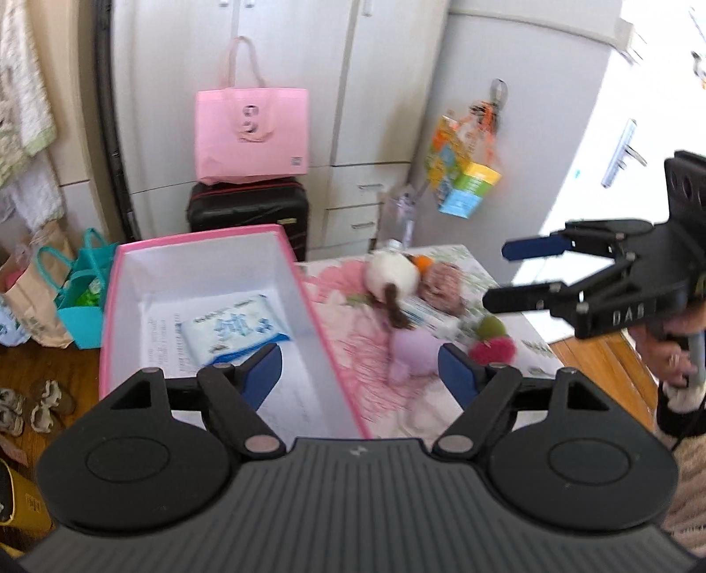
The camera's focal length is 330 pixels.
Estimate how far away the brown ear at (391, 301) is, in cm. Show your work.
Actual size ~ 6.2 cm
Edges: (385, 285), (403, 329)
Apparent size = sqrt((403 - 385)**2 + (329 - 285)**2) = 48 px
Distance = focal length * actual size / apparent size = 330 * 6.2 / 48 = 42.6 cm
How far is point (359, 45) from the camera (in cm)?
85.0
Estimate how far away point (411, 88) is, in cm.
103.3
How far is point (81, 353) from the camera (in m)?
0.893
